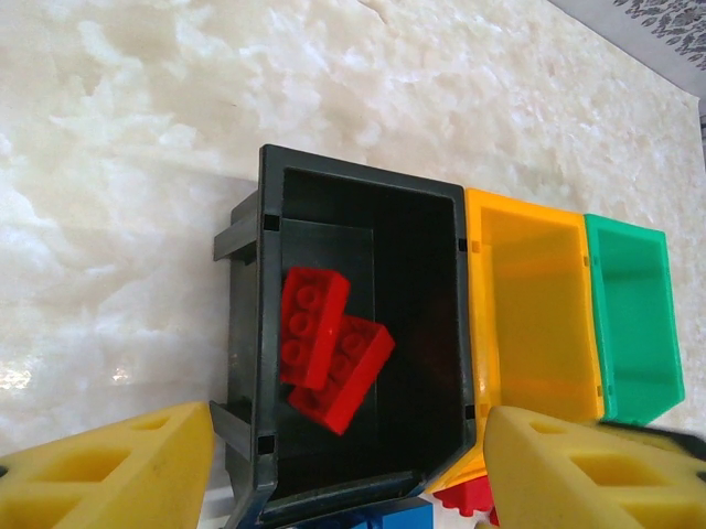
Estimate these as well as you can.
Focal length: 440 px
Let me know whether the green bin at (629, 320) is farther from the camera than 0.2 meters. Return a boolean.
=> True
Please tell me the depth of the orange-yellow bin at (530, 309) as seen from the camera. A rough figure will do. Tell me briefly.
=> Close to 0.33 meters.
How far back from the black bin at (264, 276) is the spot at pixel (397, 278) along the optical axis? A rough figure will do. Tell me briefly.
=> Roughly 0.10 meters farther from the camera.
Looking at this photo, is the spot at pixel (263, 387) or the spot at pixel (634, 399) farther from where the picture was taken? Tell me briefly.
=> the spot at pixel (634, 399)
what depth is the spot at pixel (322, 111) at
A rough figure will do. Tell me briefly.
=> Around 0.30 meters.
What is the distance between the camera and the spot at pixel (581, 389)? A rough figure will do. Answer in a sentence.
=> I'd say 0.29 meters.
